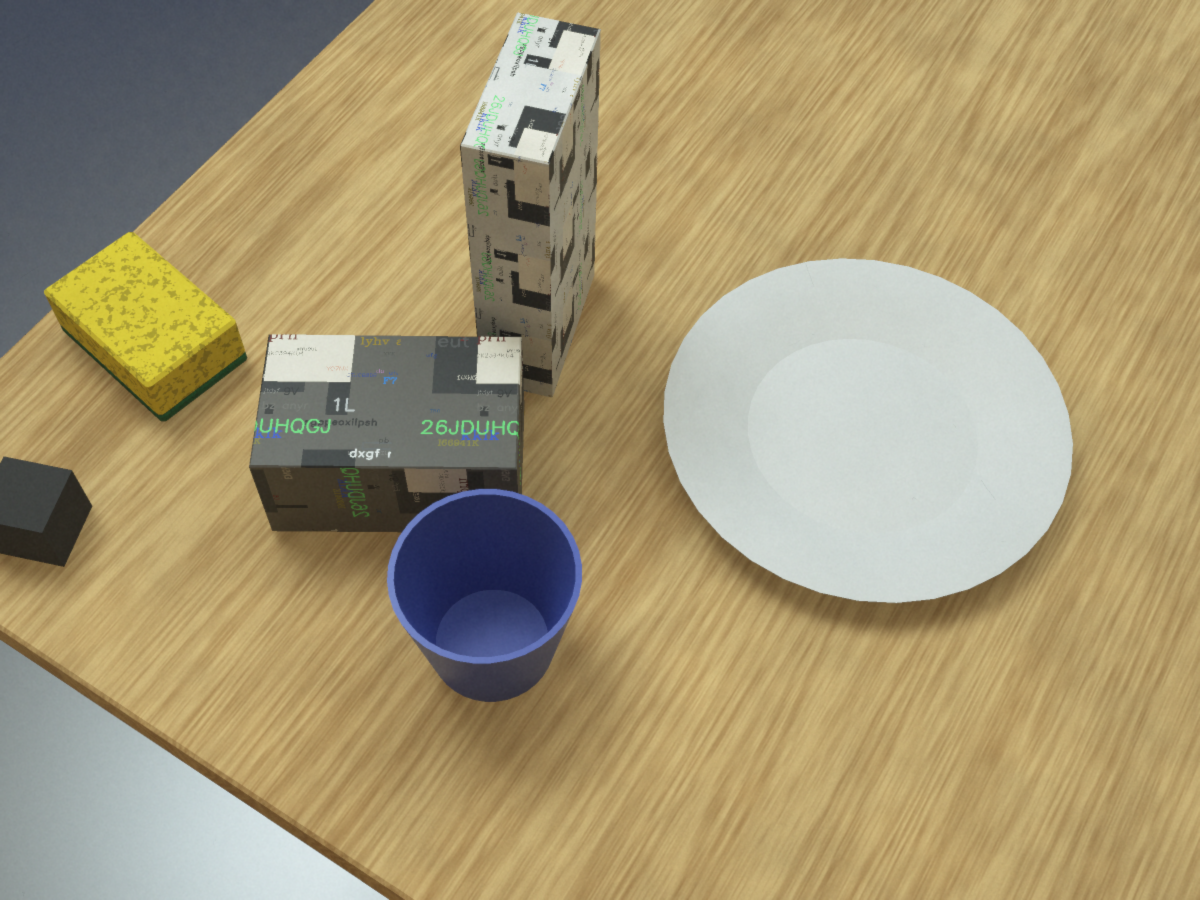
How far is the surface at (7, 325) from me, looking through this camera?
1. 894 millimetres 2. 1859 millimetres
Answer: 2
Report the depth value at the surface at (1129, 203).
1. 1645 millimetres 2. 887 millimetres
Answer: 2
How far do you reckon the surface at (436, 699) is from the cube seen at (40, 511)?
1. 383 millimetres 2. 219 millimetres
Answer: 2
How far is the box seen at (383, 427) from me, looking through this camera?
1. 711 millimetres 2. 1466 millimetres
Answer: 1
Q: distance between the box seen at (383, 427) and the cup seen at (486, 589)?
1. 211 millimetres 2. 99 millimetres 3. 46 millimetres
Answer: 2
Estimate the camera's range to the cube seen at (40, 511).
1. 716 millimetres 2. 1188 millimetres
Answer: 1
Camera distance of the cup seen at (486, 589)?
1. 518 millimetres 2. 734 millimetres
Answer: 2
